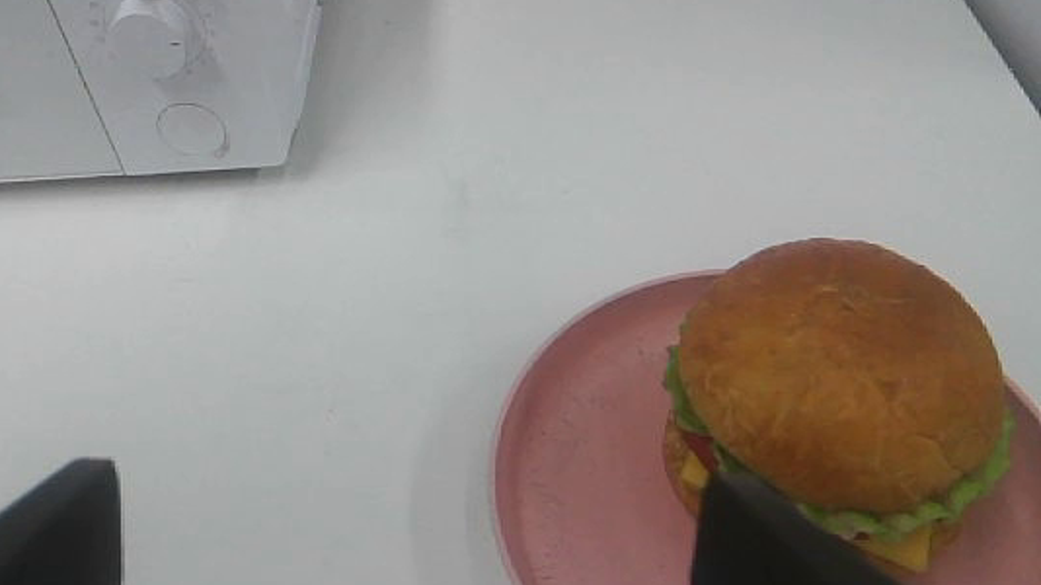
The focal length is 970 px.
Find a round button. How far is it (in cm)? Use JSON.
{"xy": [193, 131], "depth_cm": 51.9}
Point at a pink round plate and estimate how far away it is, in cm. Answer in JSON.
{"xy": [597, 535], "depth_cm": 37.9}
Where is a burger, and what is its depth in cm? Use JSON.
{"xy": [835, 373], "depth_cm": 30.7}
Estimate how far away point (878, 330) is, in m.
0.310
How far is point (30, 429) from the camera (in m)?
0.454
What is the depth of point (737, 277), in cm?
34.9
